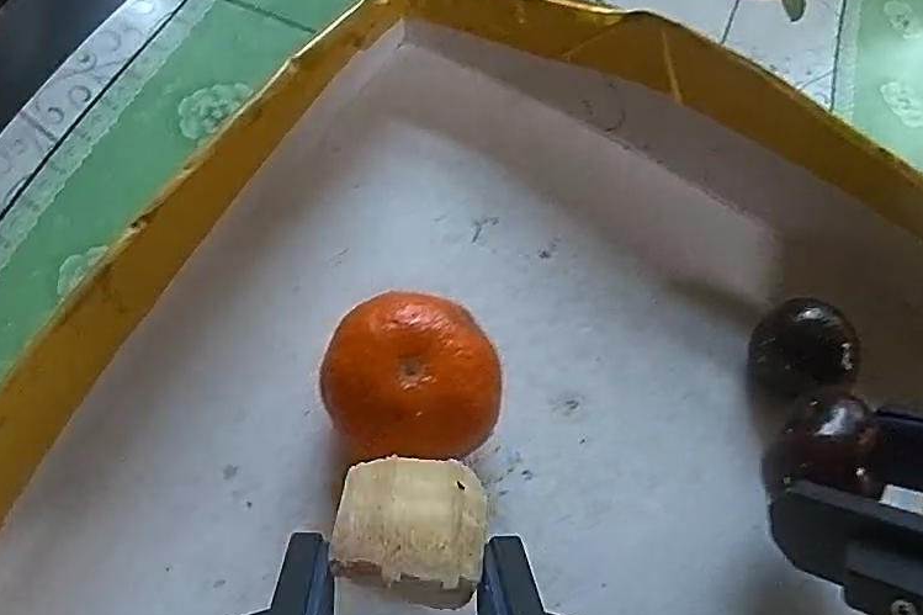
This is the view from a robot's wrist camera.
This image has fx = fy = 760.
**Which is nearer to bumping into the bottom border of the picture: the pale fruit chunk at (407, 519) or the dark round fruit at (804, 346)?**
The pale fruit chunk.

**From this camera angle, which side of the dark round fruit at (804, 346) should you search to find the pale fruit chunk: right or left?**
Left.

